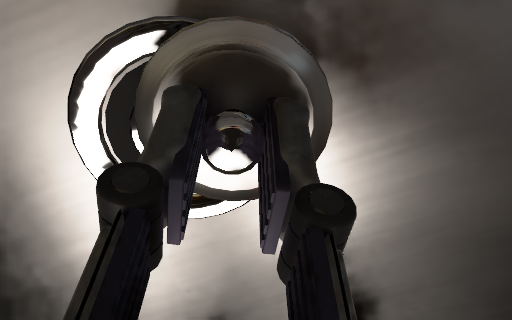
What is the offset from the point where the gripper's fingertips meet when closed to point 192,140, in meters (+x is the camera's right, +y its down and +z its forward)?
(-0.009, -0.002, -0.019)

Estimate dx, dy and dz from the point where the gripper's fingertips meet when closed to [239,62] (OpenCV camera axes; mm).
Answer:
(2, -28, 5)

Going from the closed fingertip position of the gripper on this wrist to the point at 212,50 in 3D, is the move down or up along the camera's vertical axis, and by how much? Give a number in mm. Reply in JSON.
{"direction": "up", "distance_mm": 31}

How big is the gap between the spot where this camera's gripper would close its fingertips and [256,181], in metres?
0.030

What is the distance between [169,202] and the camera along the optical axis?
11.0cm

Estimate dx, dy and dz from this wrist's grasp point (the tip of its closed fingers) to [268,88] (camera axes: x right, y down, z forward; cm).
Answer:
(1.1, -2.0, 0.9)

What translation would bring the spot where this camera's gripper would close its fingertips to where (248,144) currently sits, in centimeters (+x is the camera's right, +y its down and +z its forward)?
(0.5, -0.2, -0.2)

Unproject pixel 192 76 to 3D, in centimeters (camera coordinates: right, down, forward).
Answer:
(-2.0, -2.6, 14.3)

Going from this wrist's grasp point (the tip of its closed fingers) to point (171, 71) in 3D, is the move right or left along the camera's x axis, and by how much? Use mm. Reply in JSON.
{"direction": "left", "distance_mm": 19}

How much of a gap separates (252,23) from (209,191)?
0.063m

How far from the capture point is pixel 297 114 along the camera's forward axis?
0.133 m

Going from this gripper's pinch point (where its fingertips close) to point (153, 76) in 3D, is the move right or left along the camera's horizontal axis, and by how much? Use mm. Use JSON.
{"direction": "left", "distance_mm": 25}

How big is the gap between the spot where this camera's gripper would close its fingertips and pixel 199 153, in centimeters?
1.0

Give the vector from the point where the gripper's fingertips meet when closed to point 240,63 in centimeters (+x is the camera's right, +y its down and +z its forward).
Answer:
(0.3, -2.7, 0.5)

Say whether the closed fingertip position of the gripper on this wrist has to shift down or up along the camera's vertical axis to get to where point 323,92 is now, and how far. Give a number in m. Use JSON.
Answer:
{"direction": "up", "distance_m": 0.019}

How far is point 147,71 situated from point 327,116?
0.061 m

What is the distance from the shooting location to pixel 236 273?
227mm

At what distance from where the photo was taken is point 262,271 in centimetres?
22.6

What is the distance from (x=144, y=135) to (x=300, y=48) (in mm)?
60

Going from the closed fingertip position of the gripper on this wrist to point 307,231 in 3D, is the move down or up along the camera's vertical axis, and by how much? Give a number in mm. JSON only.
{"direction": "down", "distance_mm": 18}
